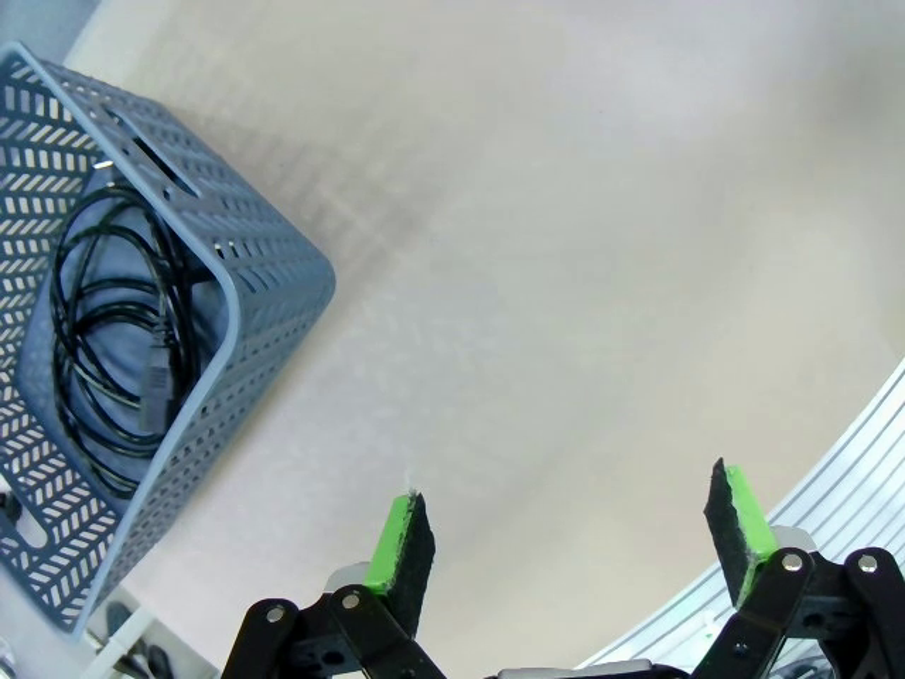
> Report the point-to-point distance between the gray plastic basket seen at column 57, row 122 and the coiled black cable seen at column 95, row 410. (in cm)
20.4 cm
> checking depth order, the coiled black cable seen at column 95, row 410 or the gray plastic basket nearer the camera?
The gray plastic basket
